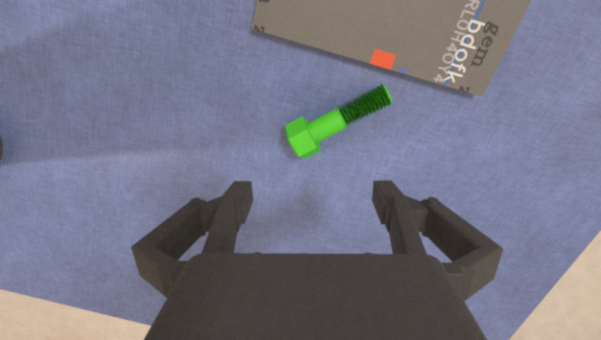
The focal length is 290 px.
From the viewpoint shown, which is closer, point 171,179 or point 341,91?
point 341,91

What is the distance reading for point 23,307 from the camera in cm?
155.6

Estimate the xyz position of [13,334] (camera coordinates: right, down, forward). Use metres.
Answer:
(-1.624, 0.934, 1.644)

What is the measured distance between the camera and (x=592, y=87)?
0.248 m

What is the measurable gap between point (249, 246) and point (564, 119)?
0.330m

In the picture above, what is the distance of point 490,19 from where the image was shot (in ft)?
0.729

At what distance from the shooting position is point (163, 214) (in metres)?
0.318

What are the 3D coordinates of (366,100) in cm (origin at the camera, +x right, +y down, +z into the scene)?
(5.4, -5.7, 24.0)

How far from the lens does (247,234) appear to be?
0.323 metres

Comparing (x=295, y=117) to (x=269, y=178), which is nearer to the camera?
(x=295, y=117)

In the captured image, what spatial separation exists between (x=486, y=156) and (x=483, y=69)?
8.4 centimetres

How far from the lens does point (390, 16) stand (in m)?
0.225

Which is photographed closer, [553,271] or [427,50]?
[427,50]

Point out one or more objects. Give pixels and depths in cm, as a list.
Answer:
- bolt (333, 122): 24.5 cm

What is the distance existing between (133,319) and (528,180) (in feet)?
1.608

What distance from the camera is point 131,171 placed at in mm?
300

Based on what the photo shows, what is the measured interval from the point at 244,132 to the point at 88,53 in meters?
0.152

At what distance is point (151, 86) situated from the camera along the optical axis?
0.871 feet
